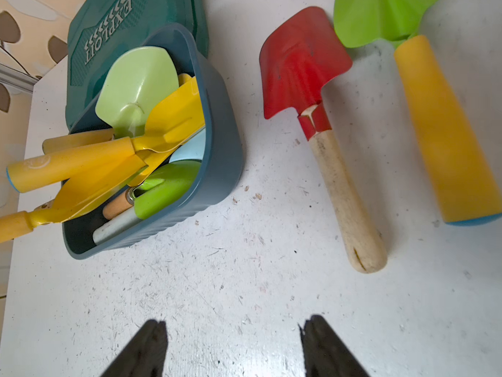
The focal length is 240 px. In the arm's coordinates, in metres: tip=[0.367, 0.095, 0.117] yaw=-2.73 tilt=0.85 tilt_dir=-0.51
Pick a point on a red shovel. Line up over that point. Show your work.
Red shovel: pixel (304, 57)
Going straight down, the gripper lands at: (312, 289)
Error right in the image ≈ 0.011 m, ignoring height (the point only appears left of the landing spot because of the viewpoint)
Error up in the image ≈ 0.159 m
Image right, in the arm's axes = (cos(yaw), sin(yaw)) = (cos(-2.73), sin(-2.73)) = (-0.916, -0.400)
Image up, in the arm's axes = (-sin(yaw), cos(yaw)) = (0.400, -0.916)
Move = error right × image right + error up × image up = 0.011 × (-0.916, -0.400) + 0.159 × (0.400, -0.916) = (0.054, -0.150) m
Target = tip + move = (0.367, 0.095) + (0.054, -0.150) = (0.421, -0.055) m
Length of the move = √(0.054² + (-0.150)²) = 0.159 m
Lined up to begin with (within 0.02 m)? 0.159 ≥ 0.02, so no
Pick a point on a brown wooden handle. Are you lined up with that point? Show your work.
Brown wooden handle: pixel (365, 246)
Going straight down, the gripper lands at: (312, 289)
Error right in the image ≈ 0.041 m
Error up in the image ≈ 0.030 m
Image right, in the arm's axes = (cos(yaw), sin(yaw)) = (cos(-2.73), sin(-2.73)) = (-0.916, -0.400)
Image up, in the arm's axes = (-sin(yaw), cos(yaw)) = (0.400, -0.916)
Move = error right × image right + error up × image up = 0.041 × (-0.916, -0.400) + 0.030 × (0.400, -0.916) = (-0.026, -0.044) m
Target = tip + move = (0.367, 0.095) + (-0.026, -0.044) = (0.341, 0.051) m
Length of the move = √((-0.026)² + (-0.044)²) = 0.051 m
Lined up (within 0.02 m)? 0.051 ≥ 0.02, so no
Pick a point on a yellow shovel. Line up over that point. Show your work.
Yellow shovel: pixel (78, 197)
Going straight down, the gripper lands at: (312, 289)
Error right in the image ≈ -0.170 m
Error up in the image ≈ 0.066 m
Image right, in the arm's axes = (cos(yaw), sin(yaw)) = (cos(-2.73), sin(-2.73)) = (-0.916, -0.400)
Image up, in the arm's axes = (-sin(yaw), cos(yaw)) = (0.400, -0.916)
Move = error right × image right + error up × image up = -0.170 × (-0.916, -0.400) + 0.066 × (0.400, -0.916) = (0.182, 0.008) m
Target = tip + move = (0.367, 0.095) + (0.182, 0.008) = (0.549, 0.103) m
Length of the move = √(0.182² + 0.008²) = 0.182 m
Lined up to begin with (within 0.02 m)? 0.182 ≥ 0.02, so no
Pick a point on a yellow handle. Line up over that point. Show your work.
Yellow handle: pixel (469, 196)
Going straight down, the gripper lands at: (312, 289)
Error right in the image ≈ 0.089 m
Error up in the image ≈ 0.055 m
Image right, in the arm's axes = (cos(yaw), sin(yaw)) = (cos(-2.73), sin(-2.73)) = (-0.916, -0.400)
Image up, in the arm's axes = (-sin(yaw), cos(yaw)) = (0.400, -0.916)
Move = error right × image right + error up × image up = 0.089 × (-0.916, -0.400) + 0.055 × (0.400, -0.916) = (-0.060, -0.086) m
Target = tip + move = (0.367, 0.095) + (-0.060, -0.086) = (0.307, 0.009) m
Length of the move = √((-0.060)² + (-0.086)²) = 0.105 m
Lined up to begin with (within 0.02 m)? 0.105 ≥ 0.02, so no
